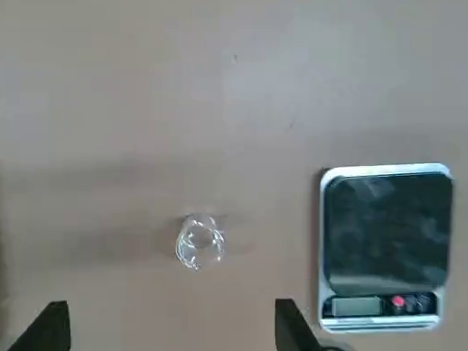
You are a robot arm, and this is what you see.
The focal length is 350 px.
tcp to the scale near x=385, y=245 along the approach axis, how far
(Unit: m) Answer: 0.233m
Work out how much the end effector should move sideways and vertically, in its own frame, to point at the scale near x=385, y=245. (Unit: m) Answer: 0.223m to the right, then 0.048m down
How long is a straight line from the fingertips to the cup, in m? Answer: 0.265m
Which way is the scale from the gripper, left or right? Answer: Right
